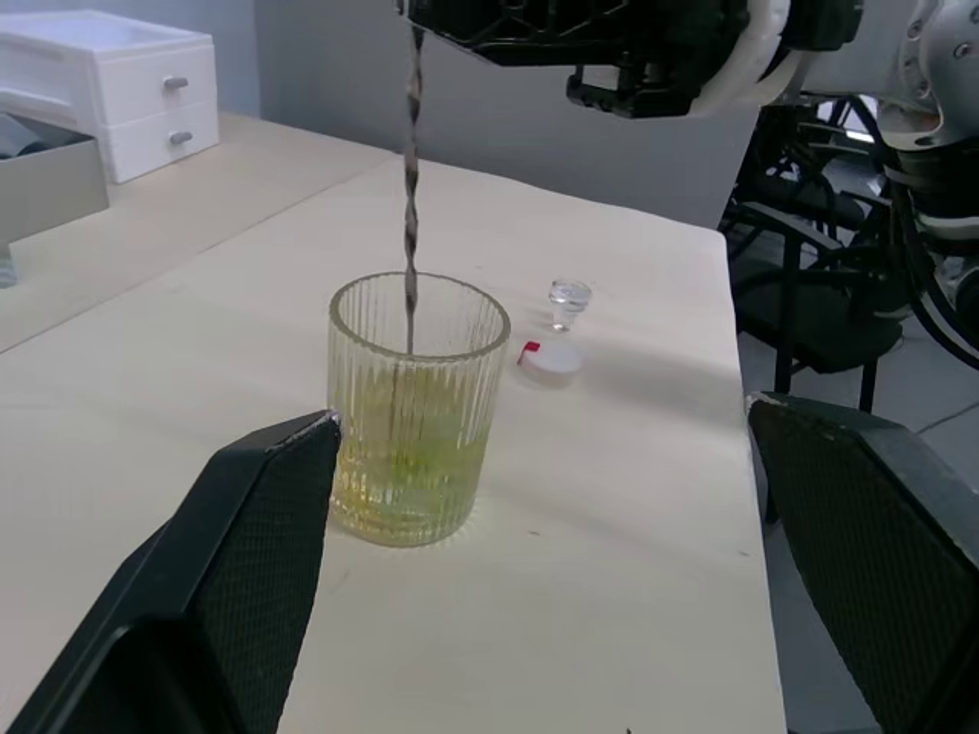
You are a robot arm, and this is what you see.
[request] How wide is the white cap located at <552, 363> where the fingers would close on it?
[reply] Close to 4.1cm.
